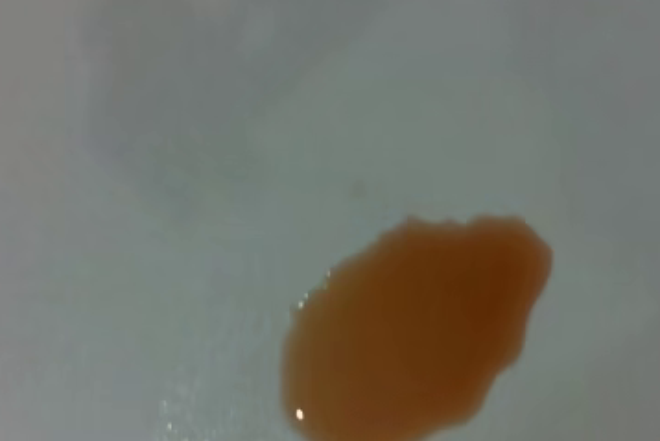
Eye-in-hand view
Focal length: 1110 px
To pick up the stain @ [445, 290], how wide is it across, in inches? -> Around 1.4 in, I'd say.
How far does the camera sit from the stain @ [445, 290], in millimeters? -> The camera is 207 mm from the stain @ [445, 290].
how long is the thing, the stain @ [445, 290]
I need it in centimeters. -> 5.6 cm or so.
